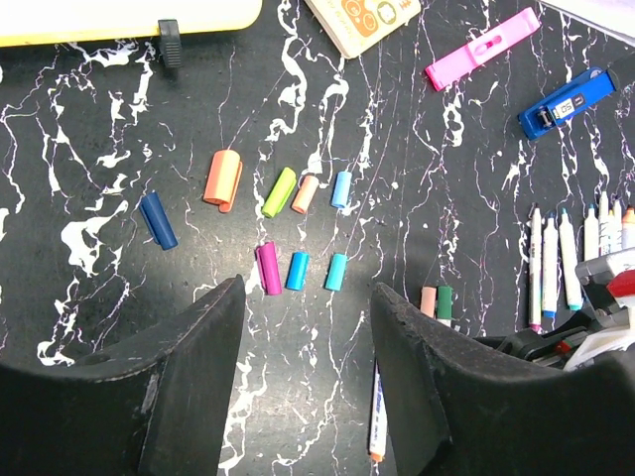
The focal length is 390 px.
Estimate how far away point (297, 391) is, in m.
0.31
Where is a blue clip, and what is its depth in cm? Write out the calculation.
Location: (151, 207)
Edges: (146, 196), (168, 249)
Size in the image = √((168 − 146)² + (249 − 196)²) = 57 px
True size ≈ 4.1 cm
Depth = focal length × true size / size in the image = 390 × 4.1 / 57 = 28.1 cm
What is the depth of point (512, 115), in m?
0.42
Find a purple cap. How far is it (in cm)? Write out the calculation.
Location: (265, 253)
Edges: (264, 245), (272, 294)
Size in the image = √((272 − 264)² + (294 − 245)²) = 50 px
True size ≈ 3.9 cm
Depth = focal length × true size / size in the image = 390 × 3.9 / 50 = 30.4 cm
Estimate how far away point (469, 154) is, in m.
0.39
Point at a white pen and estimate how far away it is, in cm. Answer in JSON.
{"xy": [568, 240], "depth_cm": 42.0}
